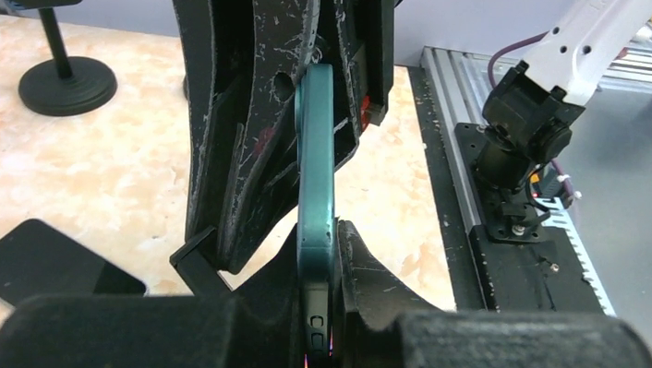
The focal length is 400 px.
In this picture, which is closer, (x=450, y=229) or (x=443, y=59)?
(x=450, y=229)

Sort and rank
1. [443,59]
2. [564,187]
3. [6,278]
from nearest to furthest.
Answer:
[6,278] < [564,187] < [443,59]

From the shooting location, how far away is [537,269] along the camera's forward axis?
0.43 meters

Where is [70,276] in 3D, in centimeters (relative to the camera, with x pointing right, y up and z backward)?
(-22.7, -8.2, -35.2)

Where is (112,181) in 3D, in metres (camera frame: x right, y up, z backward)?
(-0.235, 0.003, -0.436)

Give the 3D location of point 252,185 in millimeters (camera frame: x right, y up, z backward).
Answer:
(-27, -1, -145)

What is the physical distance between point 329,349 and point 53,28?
52.4 cm

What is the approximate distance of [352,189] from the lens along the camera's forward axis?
1.563 feet

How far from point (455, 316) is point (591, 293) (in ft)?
1.55

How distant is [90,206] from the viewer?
16.17 inches

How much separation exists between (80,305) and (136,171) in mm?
460

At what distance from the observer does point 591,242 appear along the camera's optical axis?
468 millimetres

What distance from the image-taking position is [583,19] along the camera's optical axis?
360 millimetres

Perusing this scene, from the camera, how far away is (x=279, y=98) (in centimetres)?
12.8

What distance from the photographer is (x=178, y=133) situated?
49.8 centimetres

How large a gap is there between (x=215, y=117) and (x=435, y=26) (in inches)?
25.40

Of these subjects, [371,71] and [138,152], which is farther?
[138,152]

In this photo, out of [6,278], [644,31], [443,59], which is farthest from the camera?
[644,31]

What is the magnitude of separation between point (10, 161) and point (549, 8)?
805mm

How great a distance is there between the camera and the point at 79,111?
493 millimetres

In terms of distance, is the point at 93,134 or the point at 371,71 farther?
the point at 93,134

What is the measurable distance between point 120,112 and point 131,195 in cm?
14.3

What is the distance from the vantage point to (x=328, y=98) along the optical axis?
0.11 meters
